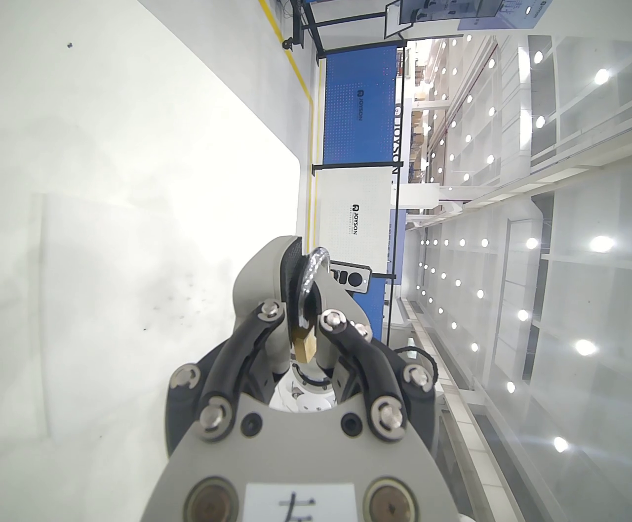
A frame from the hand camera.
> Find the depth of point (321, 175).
About 307.8 cm.
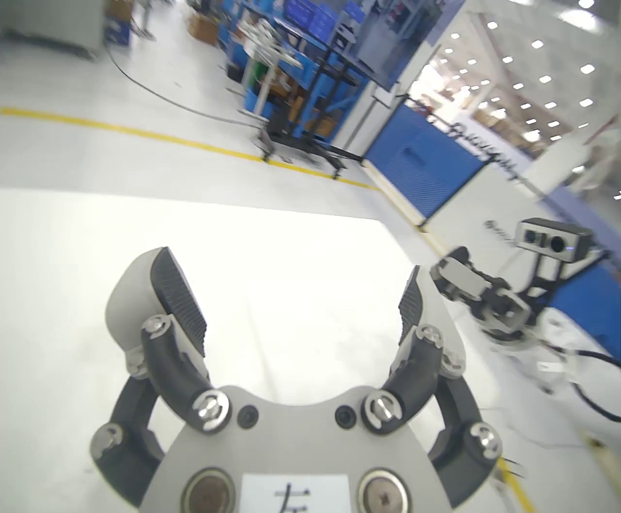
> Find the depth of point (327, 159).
About 270.5 cm.
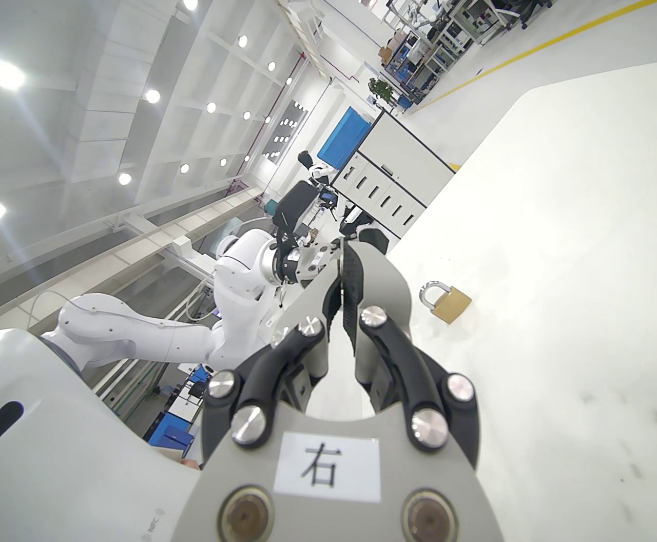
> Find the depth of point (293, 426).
About 7.0 cm.
